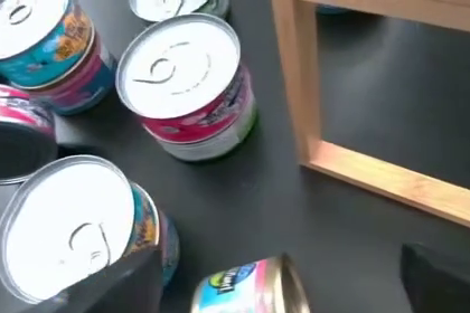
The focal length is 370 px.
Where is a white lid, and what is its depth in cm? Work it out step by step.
Position in the image: (178, 66)
Edges: (119, 91), (237, 40)
Apparent size = sqrt((237 - 119)^2 + (91 - 40)^2) = 129 px
Actual size: about 8.6 cm
Distance from the camera = focal length * actual size / apparent size = 370 * 8.6 / 129 = 24.7 cm
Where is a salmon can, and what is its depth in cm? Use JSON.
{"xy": [31, 34], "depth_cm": 27.1}
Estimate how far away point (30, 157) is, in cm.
28.7
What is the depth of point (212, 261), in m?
0.252
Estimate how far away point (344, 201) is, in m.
0.246
